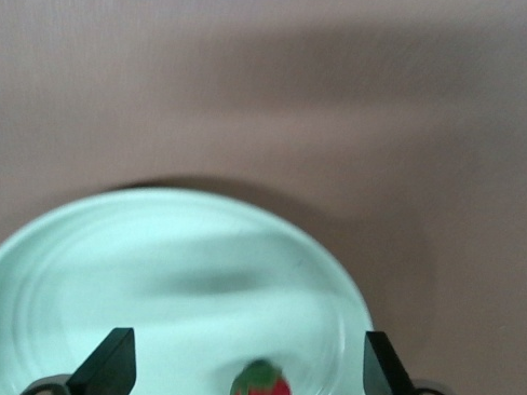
Looking at the mint-green plate located at (219, 286), you'd find the gripper off to the right in this shot.
The displacement taking the mint-green plate located at (219, 286) to the red strawberry located at (259, 392), expressed in the camera's left/right, up/down and forward/back, is 20 millimeters right, 60 millimeters down and 13 millimeters forward.
